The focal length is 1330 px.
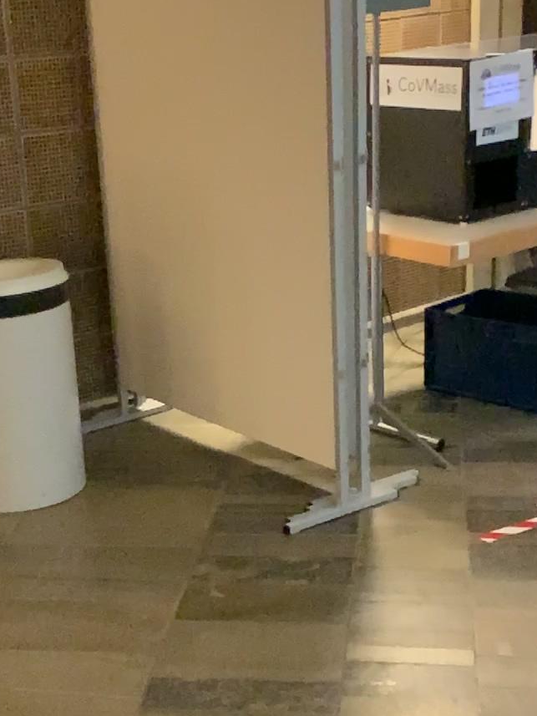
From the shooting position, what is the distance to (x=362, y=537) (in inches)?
150

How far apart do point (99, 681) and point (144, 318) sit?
1840 mm

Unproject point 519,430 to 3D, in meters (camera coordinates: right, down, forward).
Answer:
(0.85, 0.25, 4.59)

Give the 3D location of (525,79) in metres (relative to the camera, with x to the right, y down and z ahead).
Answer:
(0.85, -0.91, 4.50)

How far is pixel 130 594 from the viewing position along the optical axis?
354 centimetres

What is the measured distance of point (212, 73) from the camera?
13.3 feet

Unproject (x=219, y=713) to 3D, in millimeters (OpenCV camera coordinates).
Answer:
(-110, 795, 2951)

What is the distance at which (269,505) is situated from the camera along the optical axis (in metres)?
4.04

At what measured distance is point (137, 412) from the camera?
190 inches

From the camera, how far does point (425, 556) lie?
3.69 metres

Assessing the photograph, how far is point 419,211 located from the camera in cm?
452

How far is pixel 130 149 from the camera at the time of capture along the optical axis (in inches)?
178

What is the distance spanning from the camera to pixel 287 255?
3.95m
